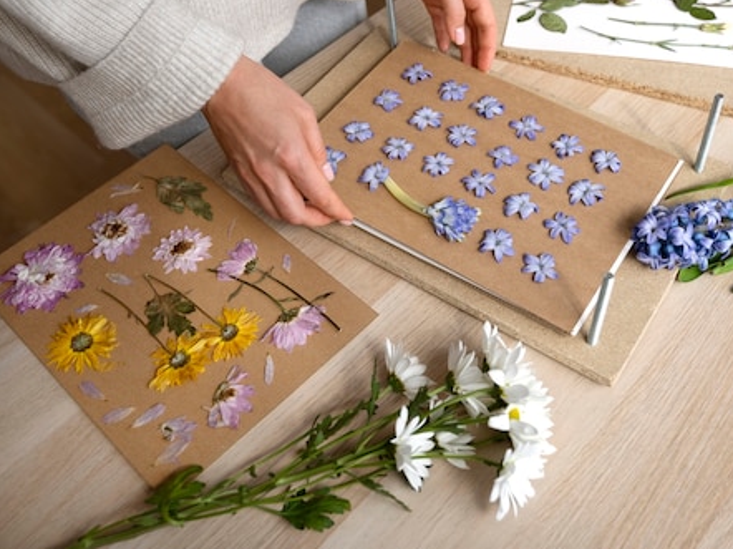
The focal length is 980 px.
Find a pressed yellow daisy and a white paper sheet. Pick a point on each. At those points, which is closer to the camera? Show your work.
Pressed yellow daisy: pixel (83, 344), depth ~ 73.4 cm
White paper sheet: pixel (652, 5), depth ~ 94.5 cm
Comparison: 73.4 < 94.5
Closer: pressed yellow daisy
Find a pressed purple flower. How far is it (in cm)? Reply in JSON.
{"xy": [42, 277], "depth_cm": 76.9}
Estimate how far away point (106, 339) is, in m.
0.735
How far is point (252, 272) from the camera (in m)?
0.769
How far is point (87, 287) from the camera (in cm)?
76.4
